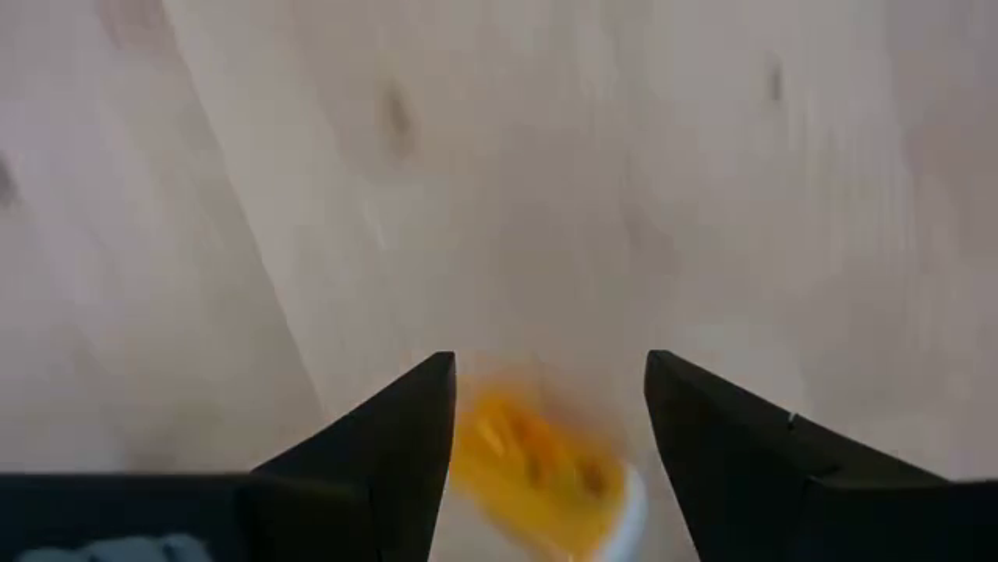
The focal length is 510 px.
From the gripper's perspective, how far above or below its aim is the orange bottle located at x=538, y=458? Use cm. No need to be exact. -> 7 centimeters down.
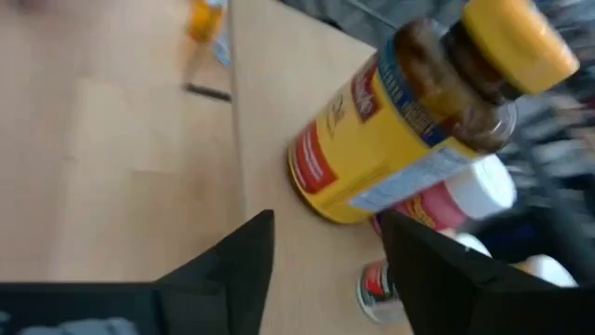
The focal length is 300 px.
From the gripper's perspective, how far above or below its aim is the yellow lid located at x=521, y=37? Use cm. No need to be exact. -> 6 centimeters up.
